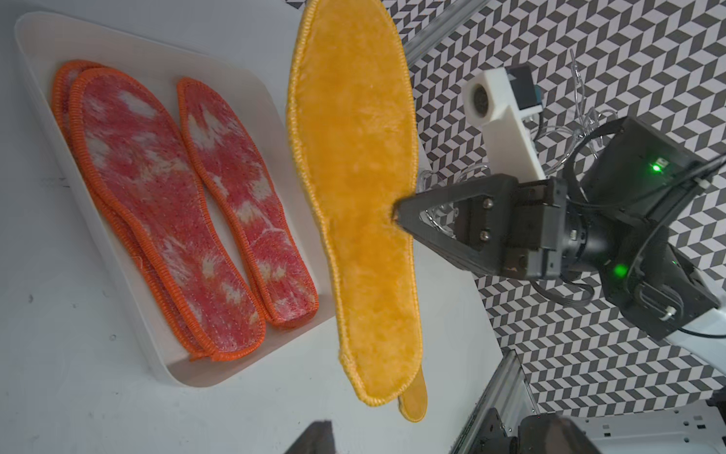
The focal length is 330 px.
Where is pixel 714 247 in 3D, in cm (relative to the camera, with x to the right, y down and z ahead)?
(66.6, 3.3, 51.1)

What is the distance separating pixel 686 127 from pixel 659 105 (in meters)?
0.062

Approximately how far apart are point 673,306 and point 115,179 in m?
0.452

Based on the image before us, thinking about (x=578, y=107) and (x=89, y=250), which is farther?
(x=578, y=107)

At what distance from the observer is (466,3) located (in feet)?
2.348

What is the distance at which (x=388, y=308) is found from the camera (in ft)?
0.681

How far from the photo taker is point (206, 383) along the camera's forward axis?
27.4 centimetres

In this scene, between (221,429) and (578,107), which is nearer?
(221,429)

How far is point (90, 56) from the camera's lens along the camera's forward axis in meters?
0.323

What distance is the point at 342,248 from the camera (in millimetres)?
192

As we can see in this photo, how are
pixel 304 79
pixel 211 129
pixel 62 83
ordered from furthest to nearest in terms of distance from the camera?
1. pixel 211 129
2. pixel 62 83
3. pixel 304 79

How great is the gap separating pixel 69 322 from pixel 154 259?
0.059m

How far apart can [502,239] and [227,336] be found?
0.241 meters

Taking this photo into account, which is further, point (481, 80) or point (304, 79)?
point (481, 80)

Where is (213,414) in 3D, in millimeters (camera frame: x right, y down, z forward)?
(-122, 149, 296)

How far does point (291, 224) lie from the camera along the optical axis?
1.393 ft

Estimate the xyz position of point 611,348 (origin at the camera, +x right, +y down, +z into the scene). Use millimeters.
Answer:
(554, 254, 636)

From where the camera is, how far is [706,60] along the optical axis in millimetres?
488

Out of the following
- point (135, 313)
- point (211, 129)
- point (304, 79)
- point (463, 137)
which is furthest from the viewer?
point (463, 137)

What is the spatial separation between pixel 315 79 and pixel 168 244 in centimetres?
20.2

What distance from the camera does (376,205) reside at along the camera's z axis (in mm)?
203

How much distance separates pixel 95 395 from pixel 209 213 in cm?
15.8

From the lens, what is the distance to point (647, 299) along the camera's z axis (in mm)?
223
